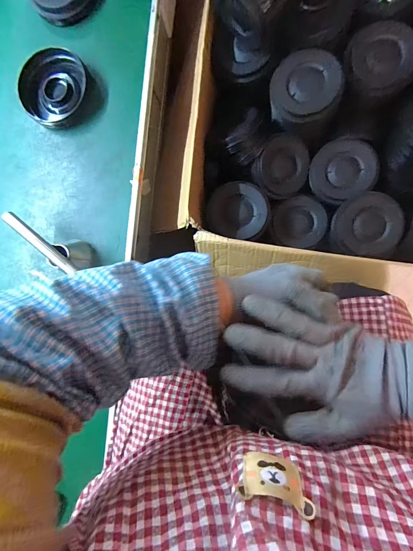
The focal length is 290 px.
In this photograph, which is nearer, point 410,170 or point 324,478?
point 324,478

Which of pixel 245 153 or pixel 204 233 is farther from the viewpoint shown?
pixel 245 153

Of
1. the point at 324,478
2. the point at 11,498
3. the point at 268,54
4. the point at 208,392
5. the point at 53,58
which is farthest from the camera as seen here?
the point at 268,54

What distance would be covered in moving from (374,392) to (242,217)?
0.39 metres

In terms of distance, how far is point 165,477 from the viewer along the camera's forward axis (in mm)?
214

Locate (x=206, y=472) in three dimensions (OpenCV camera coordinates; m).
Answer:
(0.000, 0.149, 0.220)

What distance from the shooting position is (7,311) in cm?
17.9

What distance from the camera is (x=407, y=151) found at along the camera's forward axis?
1.700ft

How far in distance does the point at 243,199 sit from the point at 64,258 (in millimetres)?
337

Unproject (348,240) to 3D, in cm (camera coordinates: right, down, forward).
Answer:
(26.7, -6.6, 54.4)

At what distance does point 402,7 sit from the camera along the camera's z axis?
1.567 ft

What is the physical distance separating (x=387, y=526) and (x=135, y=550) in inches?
5.77

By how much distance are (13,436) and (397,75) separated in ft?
2.29

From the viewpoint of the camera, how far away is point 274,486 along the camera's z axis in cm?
17.3

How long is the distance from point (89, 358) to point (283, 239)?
0.49 meters

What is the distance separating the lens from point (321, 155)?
0.57 meters

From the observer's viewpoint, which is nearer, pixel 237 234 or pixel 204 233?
pixel 204 233

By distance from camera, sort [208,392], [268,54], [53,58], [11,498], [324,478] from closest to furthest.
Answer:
1. [11,498]
2. [324,478]
3. [208,392]
4. [53,58]
5. [268,54]

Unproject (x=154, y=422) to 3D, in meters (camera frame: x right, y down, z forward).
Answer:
(-0.064, 0.182, 0.358)

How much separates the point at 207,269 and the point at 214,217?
0.32 m

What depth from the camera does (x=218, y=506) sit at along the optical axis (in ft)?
0.61

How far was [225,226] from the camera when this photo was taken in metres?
0.56

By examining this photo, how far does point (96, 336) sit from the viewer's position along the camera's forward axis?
0.663ft
